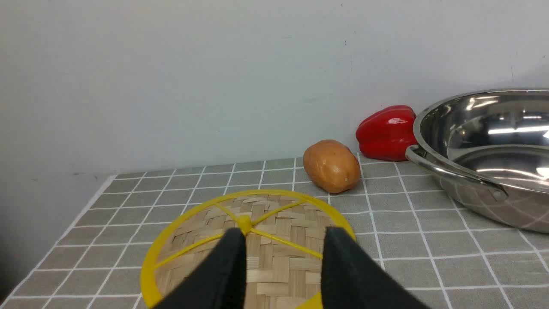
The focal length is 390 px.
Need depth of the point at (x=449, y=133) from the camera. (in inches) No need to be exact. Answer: approx. 22 inches
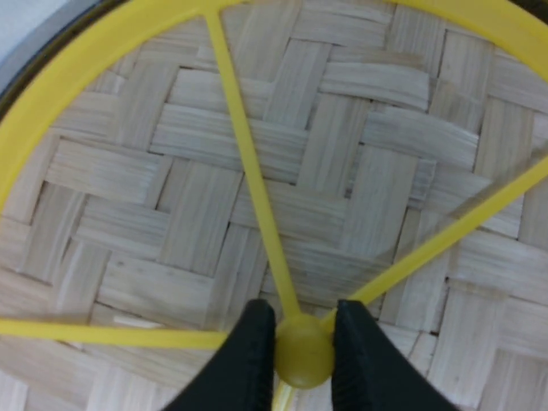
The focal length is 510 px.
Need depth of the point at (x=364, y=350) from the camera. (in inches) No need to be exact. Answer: approx. 4 inches
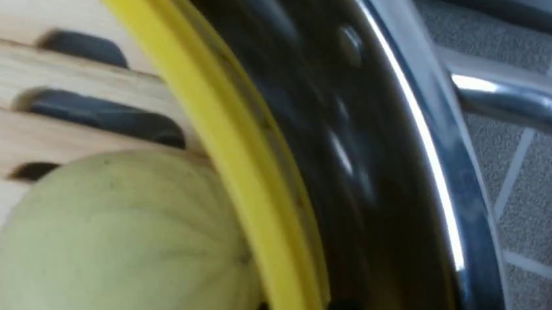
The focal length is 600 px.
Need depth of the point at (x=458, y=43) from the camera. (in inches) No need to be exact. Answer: approx. 7 inches
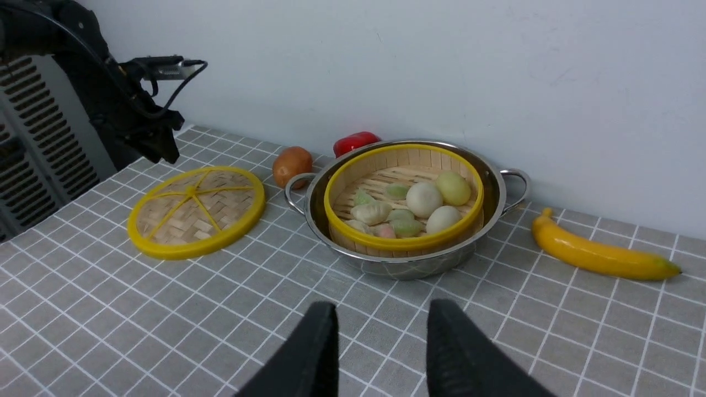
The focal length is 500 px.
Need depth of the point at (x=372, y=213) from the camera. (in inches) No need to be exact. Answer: approx. 26 inches
